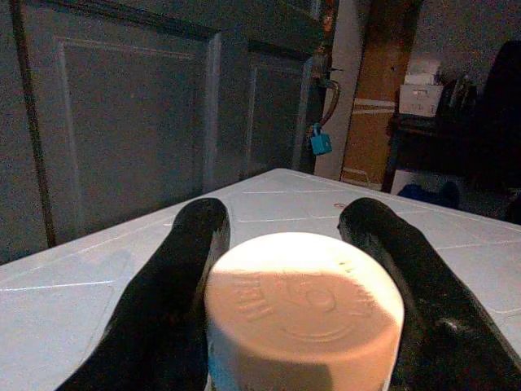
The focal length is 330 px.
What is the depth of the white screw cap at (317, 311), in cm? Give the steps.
Actual size ~ 3.7 cm
Opposite edges: (206, 311), (404, 311)
Apparent size = 404 - 206 = 198 px
Depth = focal length * actual size / apparent size = 330 * 3.7 / 198 = 6.2 cm
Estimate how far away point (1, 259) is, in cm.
29.5
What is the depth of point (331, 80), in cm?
79.5
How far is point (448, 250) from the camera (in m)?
0.409
